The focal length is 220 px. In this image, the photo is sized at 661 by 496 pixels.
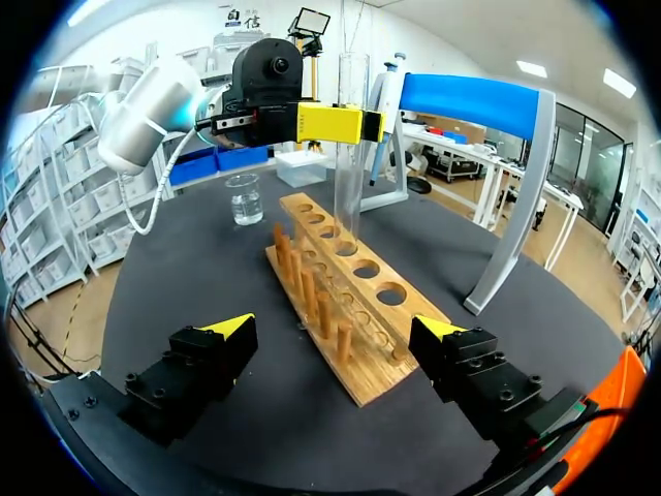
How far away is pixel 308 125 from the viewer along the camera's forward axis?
0.12m

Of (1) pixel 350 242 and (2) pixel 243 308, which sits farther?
(2) pixel 243 308

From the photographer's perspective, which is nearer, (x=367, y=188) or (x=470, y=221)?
(x=470, y=221)

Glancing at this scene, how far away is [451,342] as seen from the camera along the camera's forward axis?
0.07 meters

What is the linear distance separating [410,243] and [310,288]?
8.22 inches

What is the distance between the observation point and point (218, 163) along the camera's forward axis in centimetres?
147.3

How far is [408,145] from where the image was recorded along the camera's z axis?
9.715 ft

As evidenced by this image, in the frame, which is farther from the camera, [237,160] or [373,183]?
[237,160]

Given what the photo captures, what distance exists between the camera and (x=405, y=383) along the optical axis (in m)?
0.16

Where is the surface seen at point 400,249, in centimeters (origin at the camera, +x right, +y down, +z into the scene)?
(10.0, 1.3, 32.4)

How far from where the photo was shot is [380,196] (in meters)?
0.45

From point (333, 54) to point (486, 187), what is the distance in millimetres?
2142

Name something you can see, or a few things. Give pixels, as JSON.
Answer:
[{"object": "small glass cup", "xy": [245, 199]}]

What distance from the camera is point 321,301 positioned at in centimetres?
15.7

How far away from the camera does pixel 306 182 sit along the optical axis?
54.7 centimetres

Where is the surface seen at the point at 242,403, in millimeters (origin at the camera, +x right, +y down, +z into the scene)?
(-82, 144, 140)

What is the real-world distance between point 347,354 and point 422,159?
124.87 inches

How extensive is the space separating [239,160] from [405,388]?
175.2 centimetres
